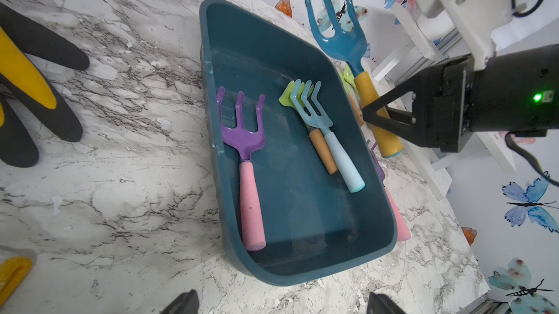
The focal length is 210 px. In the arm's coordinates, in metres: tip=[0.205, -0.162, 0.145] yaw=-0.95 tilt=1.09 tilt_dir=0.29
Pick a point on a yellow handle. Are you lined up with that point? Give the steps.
Yellow handle: pixel (388, 137)
Spot straight below the gripper: (206, 307)
Gap right in the picture ≈ 0.130 m
Gap up in the picture ≈ 0.147 m
Picture right, in the arm's axes = (cos(yaw), sin(yaw)) = (cos(-0.95), sin(-0.95)) = (0.582, -0.813)
Picture up, in the arm's axes = (-sin(yaw), cos(yaw)) = (0.813, 0.582)
Move = gap right * picture right + gap up * picture up = 0.130 * (0.582, -0.813) + 0.147 * (0.813, 0.582) = (0.195, -0.020) m
Goal = tip + move = (0.205, -0.162) + (0.195, -0.020) = (0.400, -0.182) m
Distance to move = sqrt(0.195^2 + (-0.020)^2) = 0.196 m
Lined up (within 0.02 m)? 0.196 >= 0.02, so no
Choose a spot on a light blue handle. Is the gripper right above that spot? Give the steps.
Light blue handle: pixel (353, 180)
Spot straight below the gripper: (206, 307)
Gap right in the picture ≈ 0.182 m
Gap up in the picture ≈ 0.161 m
Picture right, in the arm's axes = (cos(yaw), sin(yaw)) = (cos(-0.95), sin(-0.95)) = (0.582, -0.813)
Picture up, in the arm's axes = (-sin(yaw), cos(yaw)) = (0.813, 0.582)
Move = gap right * picture right + gap up * picture up = 0.182 * (0.582, -0.813) + 0.161 * (0.813, 0.582) = (0.237, -0.054) m
Goal = tip + move = (0.205, -0.162) + (0.237, -0.054) = (0.442, -0.216) m
Distance to move = sqrt(0.237^2 + (-0.054)^2) = 0.243 m
Lined up (within 0.02 m)? 0.243 >= 0.02, so no
